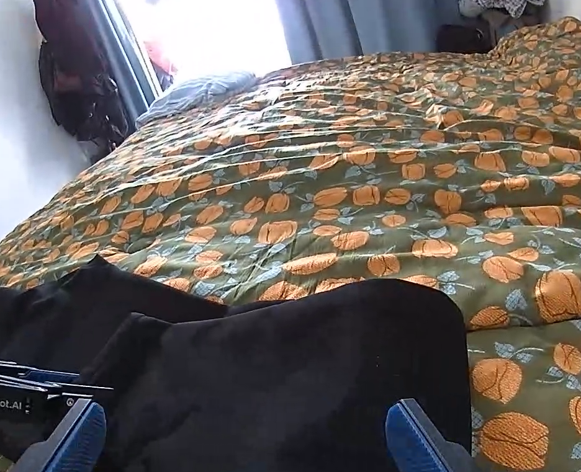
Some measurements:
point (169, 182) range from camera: 62.3 centimetres
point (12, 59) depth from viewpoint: 186.1 centimetres
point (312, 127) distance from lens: 79.0 centimetres
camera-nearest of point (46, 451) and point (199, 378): point (46, 451)
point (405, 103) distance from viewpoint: 84.4 centimetres
